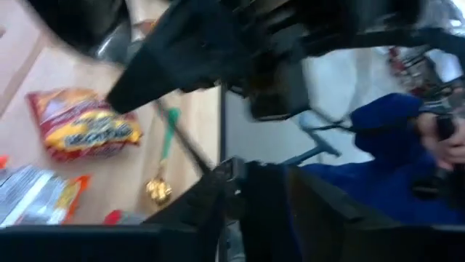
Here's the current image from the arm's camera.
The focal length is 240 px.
### Which way, and how far, should the hand shift sideways to be centered on the orange-and-red ramen packet @ (84,130)? (in centimeters)
20.3 to the left

### how much further does the gripper need to advance to be level with the orange-and-red ramen packet @ (84,130)
(in centimeters) Leave out the unit.
18.6

